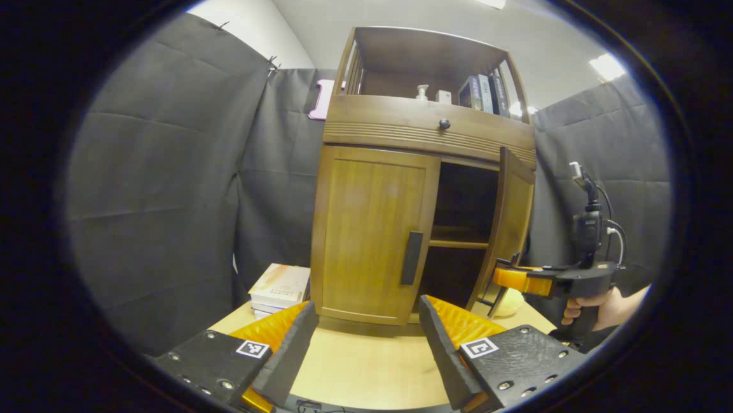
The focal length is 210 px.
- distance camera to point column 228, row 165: 35 in
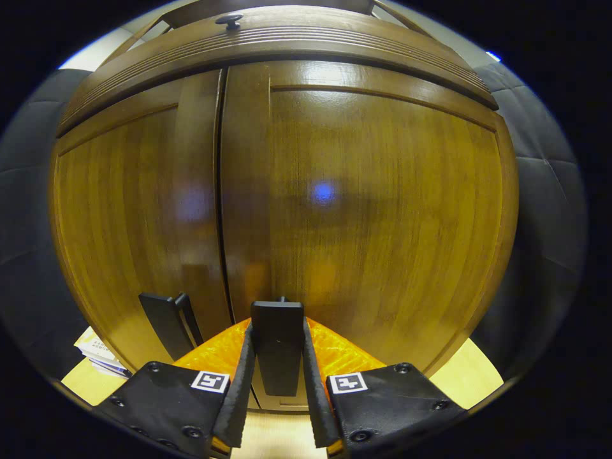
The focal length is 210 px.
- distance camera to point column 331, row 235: 5 in
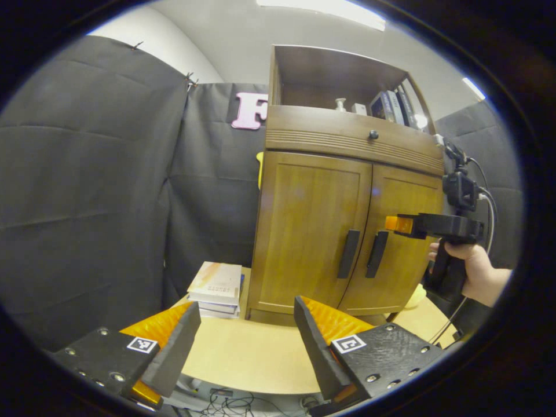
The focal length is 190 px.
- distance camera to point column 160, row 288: 33 in
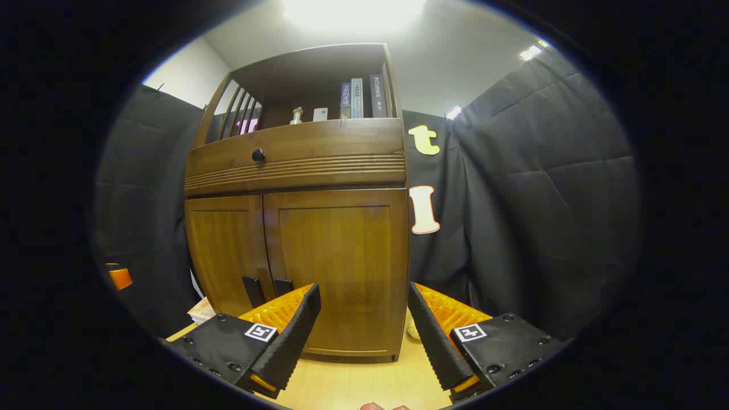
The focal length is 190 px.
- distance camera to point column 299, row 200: 12 in
